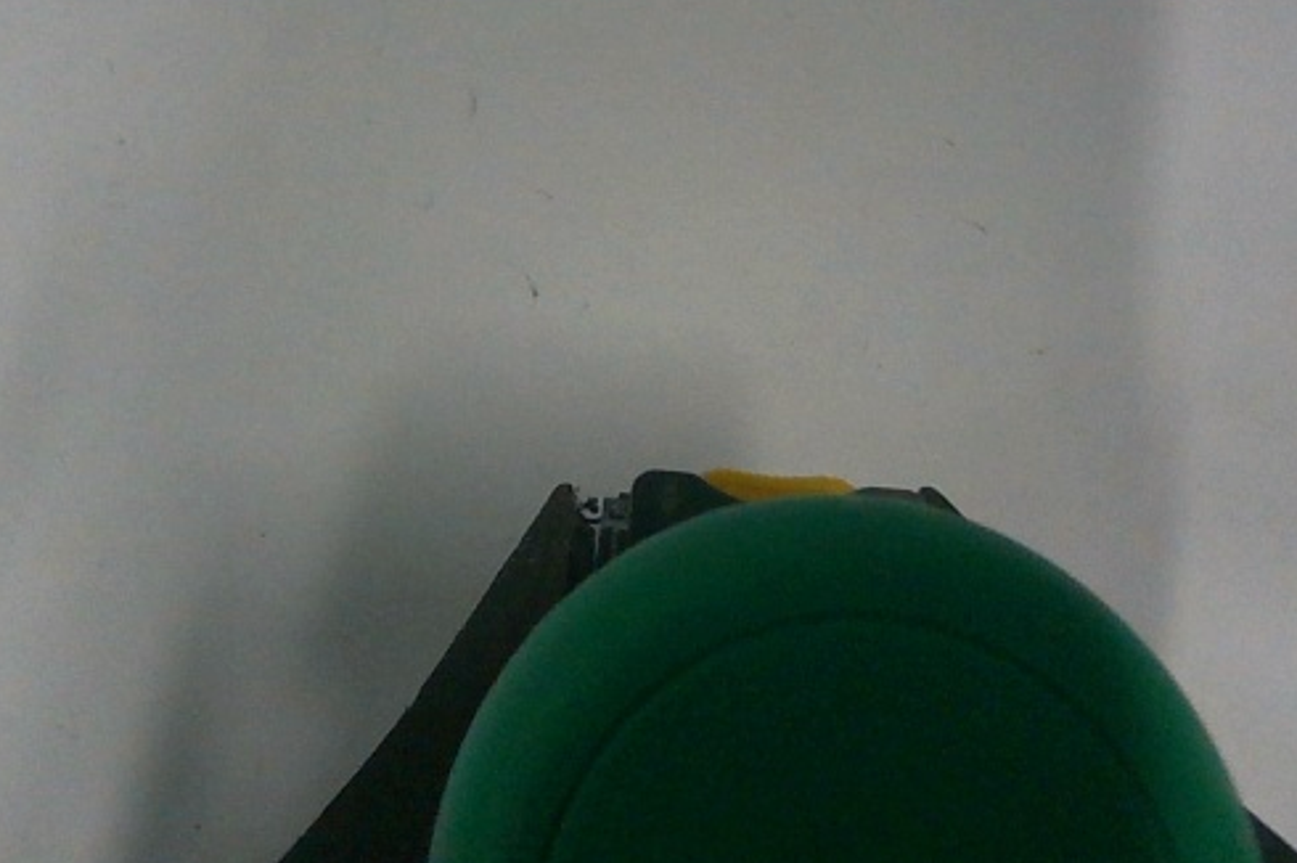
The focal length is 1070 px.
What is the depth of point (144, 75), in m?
0.129
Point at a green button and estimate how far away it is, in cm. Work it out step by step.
Pixel: (840, 710)
Edge pixels: (488, 694), (1184, 694)
Size in the image = 1184 − 488 = 696 px
True size ≈ 4.2 cm
Depth = focal length × true size ÷ size in the image = 1070 × 4.2 ÷ 696 = 6.5 cm
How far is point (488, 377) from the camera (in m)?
0.123
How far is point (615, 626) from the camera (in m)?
0.064
